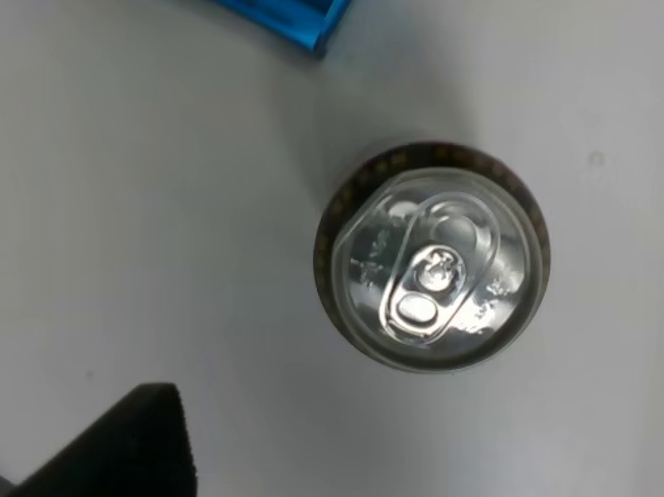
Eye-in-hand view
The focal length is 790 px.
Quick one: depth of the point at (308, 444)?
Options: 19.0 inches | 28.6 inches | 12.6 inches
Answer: 12.6 inches
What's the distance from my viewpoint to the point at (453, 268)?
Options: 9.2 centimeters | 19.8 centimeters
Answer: 19.8 centimeters
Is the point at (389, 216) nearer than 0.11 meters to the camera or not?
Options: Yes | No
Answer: No
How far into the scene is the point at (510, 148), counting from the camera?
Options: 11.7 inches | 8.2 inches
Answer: 11.7 inches
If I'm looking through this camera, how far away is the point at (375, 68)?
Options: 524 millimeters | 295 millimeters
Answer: 295 millimeters
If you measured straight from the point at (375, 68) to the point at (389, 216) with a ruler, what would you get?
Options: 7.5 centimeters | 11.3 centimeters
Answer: 11.3 centimeters
